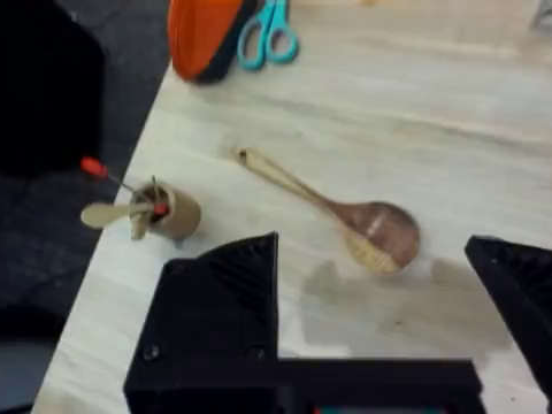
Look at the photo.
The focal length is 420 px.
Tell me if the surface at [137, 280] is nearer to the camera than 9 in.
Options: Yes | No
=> No
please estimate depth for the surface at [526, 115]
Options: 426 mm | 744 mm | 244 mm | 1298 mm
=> 426 mm
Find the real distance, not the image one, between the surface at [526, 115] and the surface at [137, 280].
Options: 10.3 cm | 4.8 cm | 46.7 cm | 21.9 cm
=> 46.7 cm
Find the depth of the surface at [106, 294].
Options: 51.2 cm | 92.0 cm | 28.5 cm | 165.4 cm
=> 51.2 cm
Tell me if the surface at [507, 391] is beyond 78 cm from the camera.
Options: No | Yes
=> No
